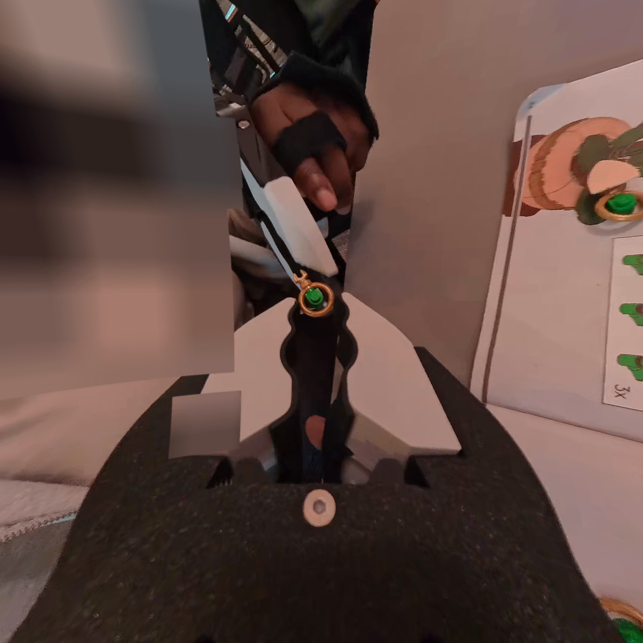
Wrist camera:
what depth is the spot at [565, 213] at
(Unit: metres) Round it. 0.15
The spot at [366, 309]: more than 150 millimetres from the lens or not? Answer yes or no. no
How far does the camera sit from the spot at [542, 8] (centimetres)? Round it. 21
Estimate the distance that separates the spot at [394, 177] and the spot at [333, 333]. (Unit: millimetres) 152
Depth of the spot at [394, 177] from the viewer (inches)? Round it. 10
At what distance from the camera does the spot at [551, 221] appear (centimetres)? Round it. 15
